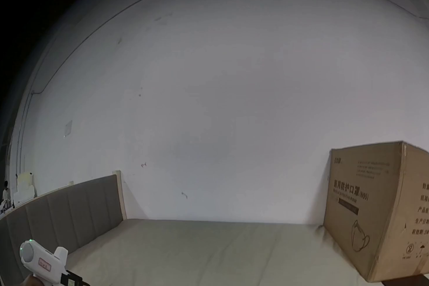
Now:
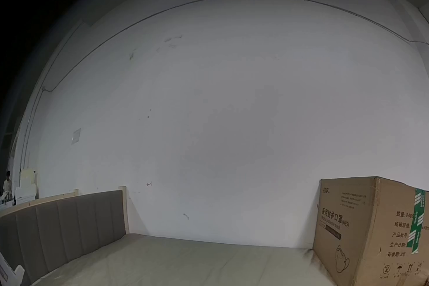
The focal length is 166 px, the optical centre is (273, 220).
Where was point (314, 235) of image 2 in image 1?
[324, 209]
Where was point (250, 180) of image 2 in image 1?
[252, 151]
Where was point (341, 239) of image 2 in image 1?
[358, 214]
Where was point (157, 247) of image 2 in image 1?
[155, 230]
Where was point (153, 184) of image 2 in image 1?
[148, 164]
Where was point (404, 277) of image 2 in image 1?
[426, 257]
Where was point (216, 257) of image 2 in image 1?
[219, 237]
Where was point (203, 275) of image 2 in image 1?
[204, 259]
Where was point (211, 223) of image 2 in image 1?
[212, 201]
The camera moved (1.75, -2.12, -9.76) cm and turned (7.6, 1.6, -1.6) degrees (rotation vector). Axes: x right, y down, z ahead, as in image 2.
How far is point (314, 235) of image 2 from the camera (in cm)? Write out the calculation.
Match in image 1: (324, 209)
Lens distortion: small
With the camera's turn undone = (324, 209) rotated by (-7.6, -1.6, 1.6) degrees = (319, 232)
Parallax in x = 319 - 314 = 5 px, too small to triangulate
Estimated depth ≈ 116.1 cm
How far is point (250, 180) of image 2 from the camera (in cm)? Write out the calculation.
Match in image 1: (252, 151)
Lens distortion: small
With the camera's turn undone = (252, 151) rotated by (-7.6, -1.6, 1.6) degrees = (250, 175)
Parallax in y = 175 - 180 = -5 px, too small to triangulate
Estimated depth ≈ 105.1 cm
